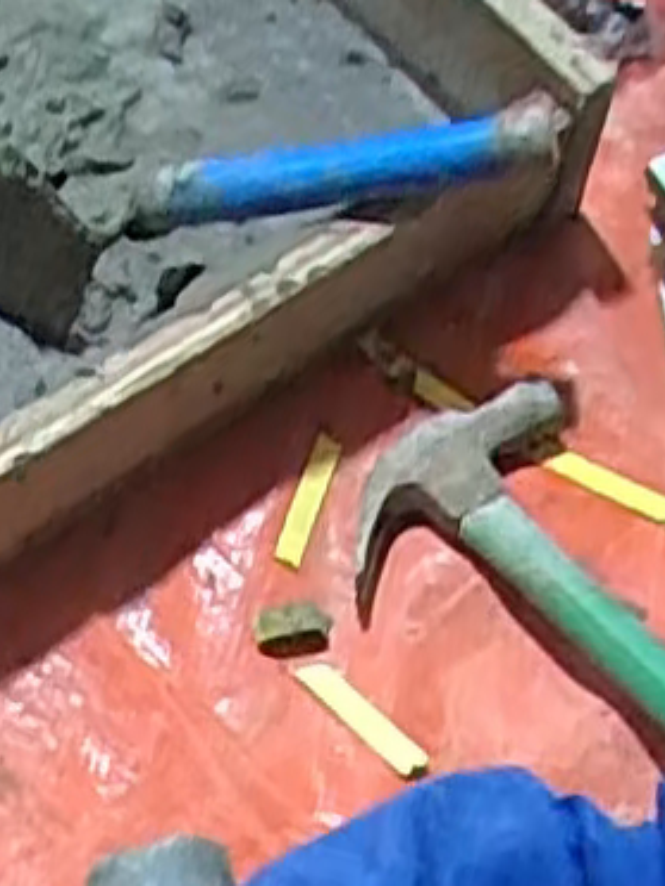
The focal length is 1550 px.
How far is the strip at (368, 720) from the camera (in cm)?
64.2
